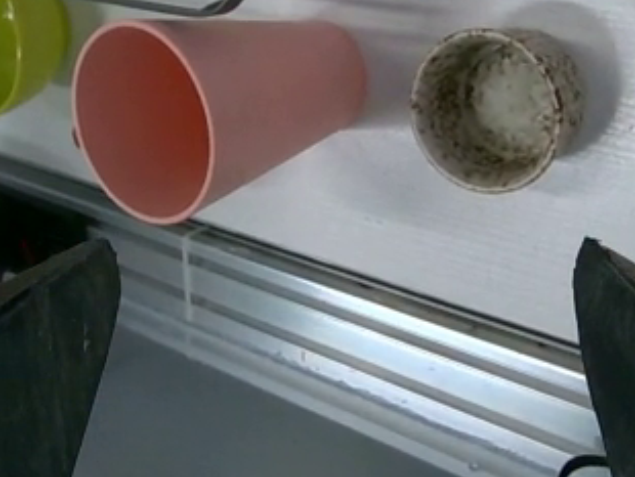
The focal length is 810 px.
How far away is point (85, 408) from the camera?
0.462 ft

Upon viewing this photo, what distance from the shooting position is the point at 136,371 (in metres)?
0.62

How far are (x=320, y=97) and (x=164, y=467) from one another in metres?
0.37

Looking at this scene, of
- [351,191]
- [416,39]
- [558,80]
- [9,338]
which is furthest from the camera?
[351,191]

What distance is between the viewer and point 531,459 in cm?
42.8

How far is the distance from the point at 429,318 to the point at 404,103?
0.12m

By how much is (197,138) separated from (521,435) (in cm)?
22.7

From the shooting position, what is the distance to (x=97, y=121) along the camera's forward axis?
1.206 ft

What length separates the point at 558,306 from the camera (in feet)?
1.28

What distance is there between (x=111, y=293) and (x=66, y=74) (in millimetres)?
454

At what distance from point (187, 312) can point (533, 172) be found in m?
0.30

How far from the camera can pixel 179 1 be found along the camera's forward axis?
0.48 meters

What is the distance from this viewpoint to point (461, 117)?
37.9 centimetres

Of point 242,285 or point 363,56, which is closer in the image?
point 363,56

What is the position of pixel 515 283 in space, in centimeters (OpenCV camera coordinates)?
(9.9, 2.2, 40.2)

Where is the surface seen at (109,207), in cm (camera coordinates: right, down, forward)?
(-14.6, -2.3, 58.1)

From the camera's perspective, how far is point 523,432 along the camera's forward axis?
0.43 metres

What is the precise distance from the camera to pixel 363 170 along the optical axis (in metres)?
0.44

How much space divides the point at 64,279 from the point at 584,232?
0.29m

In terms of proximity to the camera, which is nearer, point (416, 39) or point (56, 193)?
point (416, 39)

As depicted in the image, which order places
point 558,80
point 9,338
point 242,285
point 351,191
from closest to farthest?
point 9,338 < point 558,80 < point 351,191 < point 242,285

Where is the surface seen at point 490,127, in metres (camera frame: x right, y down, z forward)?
(0.082, -0.053, 0.375)

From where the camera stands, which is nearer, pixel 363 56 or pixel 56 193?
pixel 363 56
